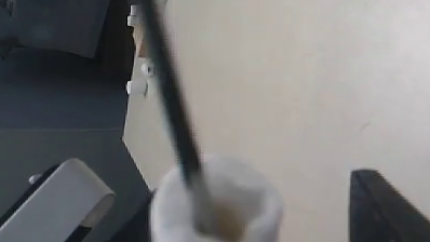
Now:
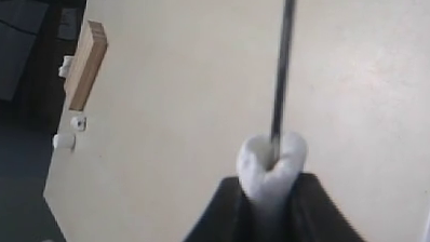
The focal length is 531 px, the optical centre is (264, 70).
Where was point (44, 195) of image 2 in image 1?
[123, 139]
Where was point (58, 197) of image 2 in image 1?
[136, 140]
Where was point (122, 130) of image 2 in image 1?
[188, 72]
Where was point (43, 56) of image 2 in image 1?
[120, 13]
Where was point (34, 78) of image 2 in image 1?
[111, 35]
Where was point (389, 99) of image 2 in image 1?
out of view
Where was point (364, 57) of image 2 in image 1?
out of view
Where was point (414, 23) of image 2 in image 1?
out of view
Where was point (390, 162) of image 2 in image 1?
out of view
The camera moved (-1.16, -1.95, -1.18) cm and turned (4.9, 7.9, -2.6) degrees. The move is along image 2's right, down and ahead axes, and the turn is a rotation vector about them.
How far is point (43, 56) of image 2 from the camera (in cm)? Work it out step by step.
Same point in image 1: (120, 13)
Lens distortion: small
Corrected for the turn = (120, 13) rotated by (-4.9, -7.9, 2.6) degrees = (41, 49)
Disparity in y = 49 - 56 = -7 px, too small to triangulate
Depth ≈ 172.0 cm
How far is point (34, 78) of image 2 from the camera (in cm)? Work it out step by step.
Same point in image 1: (111, 35)
Lens distortion: small
Corrected for the turn = (111, 35) rotated by (-4.9, -7.9, 2.6) degrees = (29, 71)
Disparity in y = 71 - 78 = -7 px, too small to triangulate
Depth ≈ 175.4 cm
